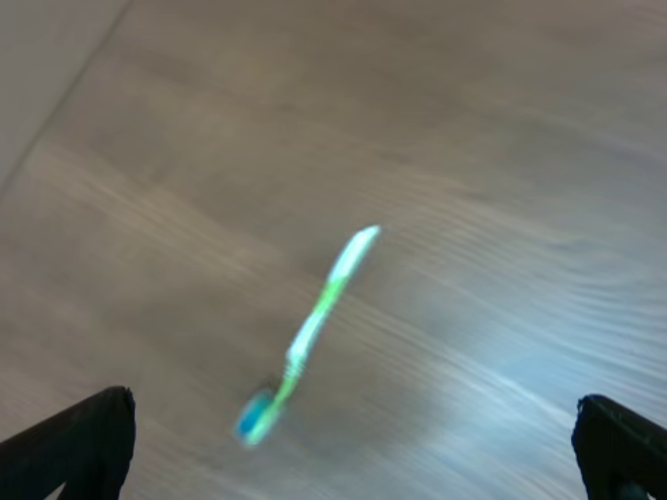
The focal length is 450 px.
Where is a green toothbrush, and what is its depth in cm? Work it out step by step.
Pixel: (261, 411)
Edges: (243, 442), (377, 226)
Apparent size = √((377 − 243)² + (442 − 226)²) = 254 px
Real size ≈ 20.1 cm
Depth = focal length × real size ÷ apparent size = 450 × 20.1 ÷ 254 = 35.6 cm
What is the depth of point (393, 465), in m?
0.33
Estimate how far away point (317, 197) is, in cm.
38.8
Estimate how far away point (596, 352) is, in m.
0.34
